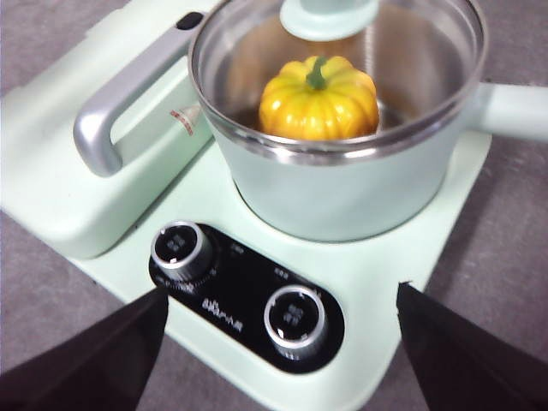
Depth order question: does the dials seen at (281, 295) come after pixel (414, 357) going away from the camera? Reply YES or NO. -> YES
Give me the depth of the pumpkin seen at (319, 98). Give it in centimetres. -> 23.7 centimetres
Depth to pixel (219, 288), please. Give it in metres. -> 0.235 metres
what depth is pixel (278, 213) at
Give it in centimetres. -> 23.4 centimetres
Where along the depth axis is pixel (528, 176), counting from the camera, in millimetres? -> 310 millimetres
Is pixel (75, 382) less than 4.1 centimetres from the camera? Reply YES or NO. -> NO
